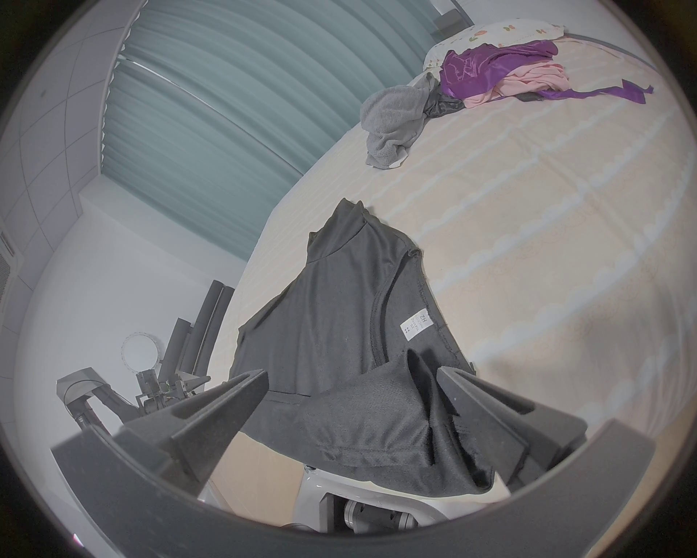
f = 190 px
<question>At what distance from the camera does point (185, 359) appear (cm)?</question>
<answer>About 156.6 cm</answer>
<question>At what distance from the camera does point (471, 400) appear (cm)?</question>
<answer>About 5.8 cm</answer>
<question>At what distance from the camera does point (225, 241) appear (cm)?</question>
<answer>About 223.0 cm</answer>
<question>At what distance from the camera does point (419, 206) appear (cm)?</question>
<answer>About 24.9 cm</answer>
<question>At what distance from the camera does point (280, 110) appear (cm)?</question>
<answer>About 108.5 cm</answer>
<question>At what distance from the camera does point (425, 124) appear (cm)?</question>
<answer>About 35.3 cm</answer>
